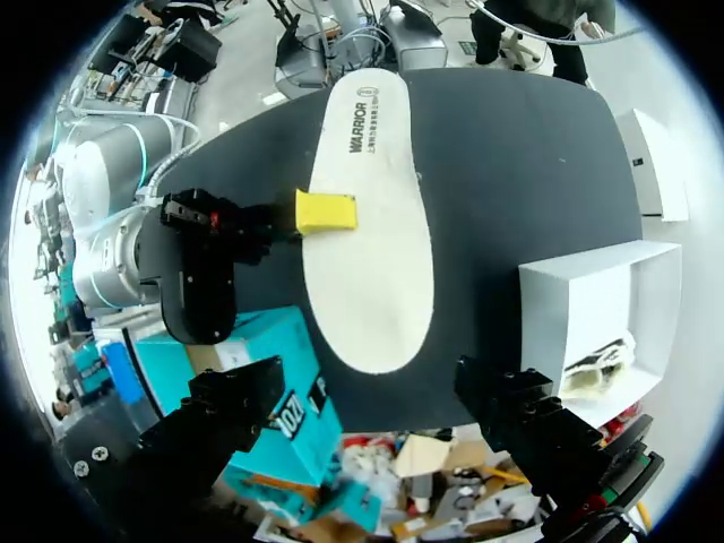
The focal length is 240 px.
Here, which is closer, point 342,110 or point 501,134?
point 342,110

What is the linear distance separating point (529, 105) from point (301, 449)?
0.694 m

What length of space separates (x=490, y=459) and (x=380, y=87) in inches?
77.50

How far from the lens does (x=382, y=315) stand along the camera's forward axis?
0.490 ft

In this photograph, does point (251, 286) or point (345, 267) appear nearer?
point (345, 267)

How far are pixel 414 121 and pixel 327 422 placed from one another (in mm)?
542

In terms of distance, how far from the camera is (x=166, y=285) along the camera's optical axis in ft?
0.402

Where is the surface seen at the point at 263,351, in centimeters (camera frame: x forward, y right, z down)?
(27.3, -13.4, 9.3)

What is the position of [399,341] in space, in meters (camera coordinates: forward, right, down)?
(0.149, 0.020, 0.040)

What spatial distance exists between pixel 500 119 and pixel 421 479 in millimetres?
1711

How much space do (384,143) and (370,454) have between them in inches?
60.49

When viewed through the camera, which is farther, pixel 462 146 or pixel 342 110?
pixel 462 146

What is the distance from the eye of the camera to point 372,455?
3.792 feet

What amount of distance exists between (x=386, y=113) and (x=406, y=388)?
0.407 metres

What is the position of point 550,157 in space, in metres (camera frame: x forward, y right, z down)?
(0.288, 0.317, -0.211)

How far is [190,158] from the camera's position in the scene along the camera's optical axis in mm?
401

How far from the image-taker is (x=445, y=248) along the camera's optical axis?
1.140 ft

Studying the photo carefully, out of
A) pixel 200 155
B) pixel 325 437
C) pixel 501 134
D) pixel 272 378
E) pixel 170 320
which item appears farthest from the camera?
pixel 200 155

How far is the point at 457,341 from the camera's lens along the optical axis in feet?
1.201

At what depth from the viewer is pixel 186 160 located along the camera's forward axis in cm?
40.5

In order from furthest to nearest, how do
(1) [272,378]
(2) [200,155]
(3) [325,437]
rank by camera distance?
1. (2) [200,155]
2. (3) [325,437]
3. (1) [272,378]

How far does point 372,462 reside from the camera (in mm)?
1146

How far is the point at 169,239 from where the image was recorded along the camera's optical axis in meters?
0.116
